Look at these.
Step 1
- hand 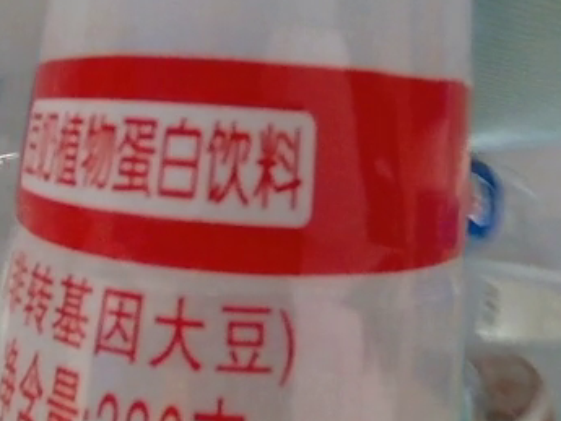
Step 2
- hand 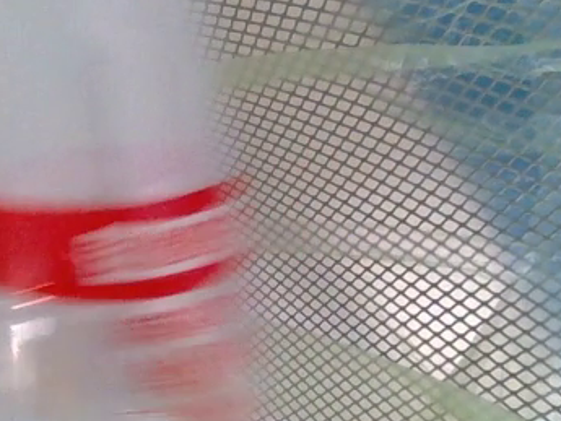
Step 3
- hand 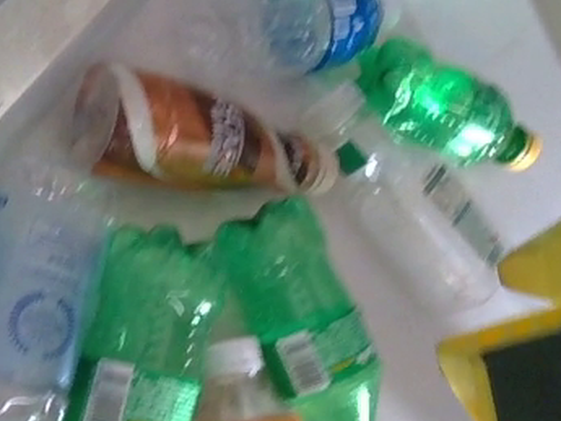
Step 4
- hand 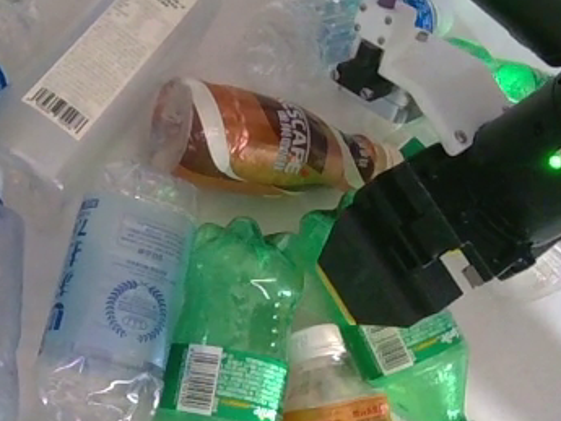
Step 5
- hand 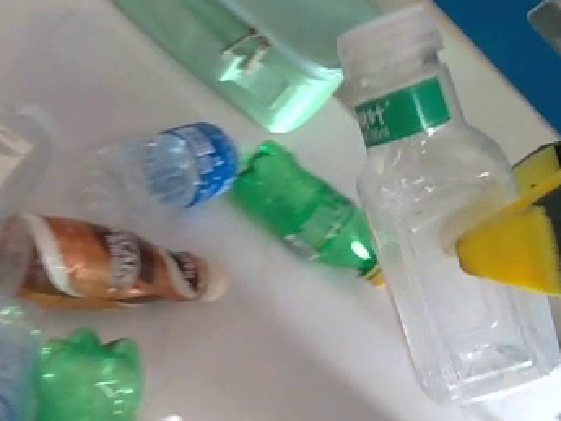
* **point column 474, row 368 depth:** 0.281 m.
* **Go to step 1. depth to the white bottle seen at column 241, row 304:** 0.055 m.
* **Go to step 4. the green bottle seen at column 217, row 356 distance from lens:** 0.286 m.
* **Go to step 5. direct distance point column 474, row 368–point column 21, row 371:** 0.219 m.
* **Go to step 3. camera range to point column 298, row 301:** 0.333 m.
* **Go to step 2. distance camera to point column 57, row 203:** 0.111 m.
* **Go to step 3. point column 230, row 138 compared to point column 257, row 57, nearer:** Point column 230, row 138.
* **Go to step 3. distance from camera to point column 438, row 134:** 0.462 m.
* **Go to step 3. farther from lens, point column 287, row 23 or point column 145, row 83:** Point column 287, row 23.
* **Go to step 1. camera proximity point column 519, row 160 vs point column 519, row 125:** Point column 519, row 125.
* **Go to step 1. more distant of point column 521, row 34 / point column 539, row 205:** Point column 539, row 205.
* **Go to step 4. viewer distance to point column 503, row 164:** 0.264 m.
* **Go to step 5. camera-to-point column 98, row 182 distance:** 0.486 m.
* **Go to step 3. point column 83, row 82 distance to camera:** 0.320 m.
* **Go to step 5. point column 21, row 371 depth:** 0.312 m.
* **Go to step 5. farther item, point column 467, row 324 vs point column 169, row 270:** Point column 169, row 270.
